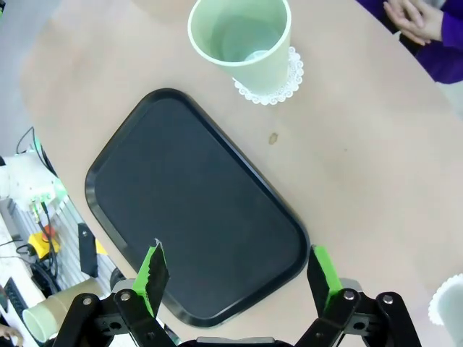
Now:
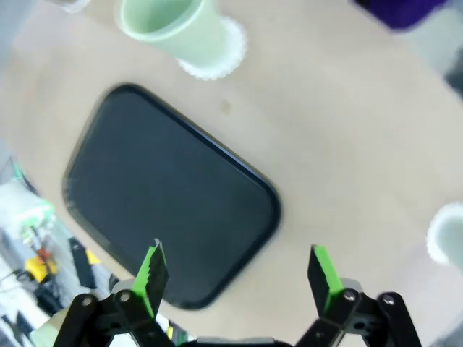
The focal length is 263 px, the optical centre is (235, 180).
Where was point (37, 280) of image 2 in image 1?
[38, 256]
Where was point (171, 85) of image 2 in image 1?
[220, 102]
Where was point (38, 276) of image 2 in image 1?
[40, 252]
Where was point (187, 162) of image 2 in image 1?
[222, 183]
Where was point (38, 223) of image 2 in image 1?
[49, 200]
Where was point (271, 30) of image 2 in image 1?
[331, 68]
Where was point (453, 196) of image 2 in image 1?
out of view
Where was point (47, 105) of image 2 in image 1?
[82, 89]
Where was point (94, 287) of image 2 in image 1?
[95, 275]
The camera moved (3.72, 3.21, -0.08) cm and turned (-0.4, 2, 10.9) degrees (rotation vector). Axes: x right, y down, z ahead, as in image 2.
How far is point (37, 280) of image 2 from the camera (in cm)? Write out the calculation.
Match in image 1: (38, 256)
Lens distortion: too large to triangulate
Depth ≈ 58.5 cm
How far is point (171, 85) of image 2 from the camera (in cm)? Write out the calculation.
Match in image 1: (220, 102)
Lens distortion: too large to triangulate
Depth ≈ 35.5 cm
